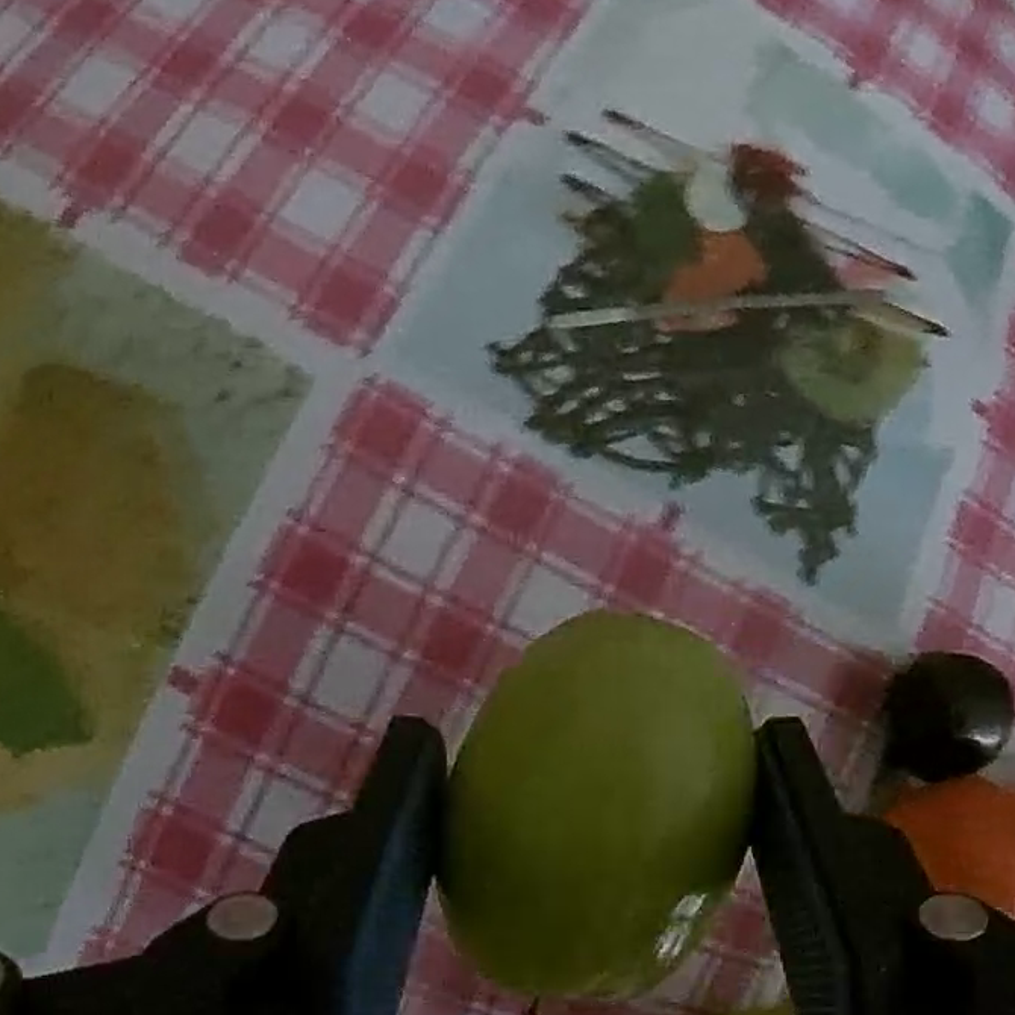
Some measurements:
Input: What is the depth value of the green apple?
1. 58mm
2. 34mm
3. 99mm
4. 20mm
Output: 3
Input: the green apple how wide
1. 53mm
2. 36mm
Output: 2
